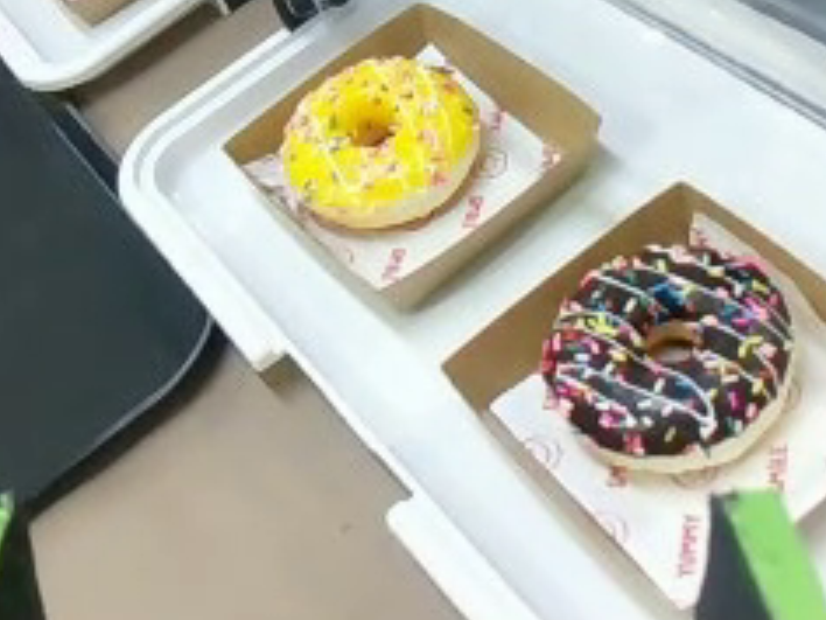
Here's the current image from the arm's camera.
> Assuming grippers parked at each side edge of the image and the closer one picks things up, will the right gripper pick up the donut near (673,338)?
yes
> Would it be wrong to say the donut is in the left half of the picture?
yes
